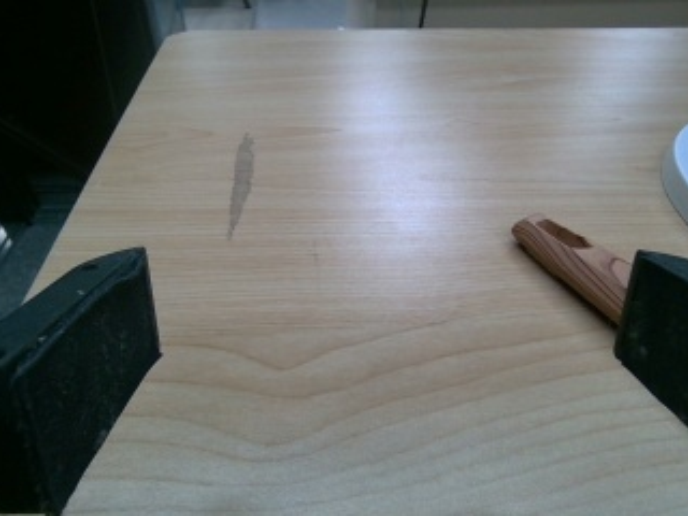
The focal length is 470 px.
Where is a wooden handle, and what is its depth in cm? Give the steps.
Pixel: (579, 263)
Endpoints: (562, 279), (590, 243)
Span in the image = √((590 − 562)² + (279 − 243)²) = 46 px
Actual span ≈ 1.7 cm
Depth = focal length × actual span ÷ span in the image = 470 × 1.7 ÷ 46 = 17.4 cm
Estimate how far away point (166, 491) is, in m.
0.119
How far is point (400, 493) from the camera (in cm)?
12.0
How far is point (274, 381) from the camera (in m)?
0.144
